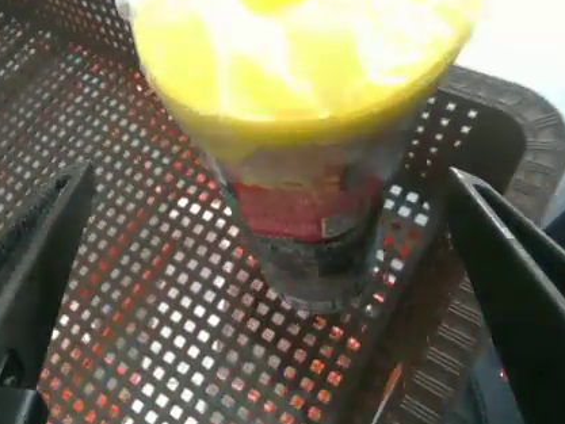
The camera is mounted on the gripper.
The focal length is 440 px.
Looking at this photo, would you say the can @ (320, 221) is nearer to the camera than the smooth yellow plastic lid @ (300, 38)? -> no
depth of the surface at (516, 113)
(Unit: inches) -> I'd estimate 8.5 inches.
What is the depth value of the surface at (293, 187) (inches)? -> Roughly 3.7 inches from the viewpoint.
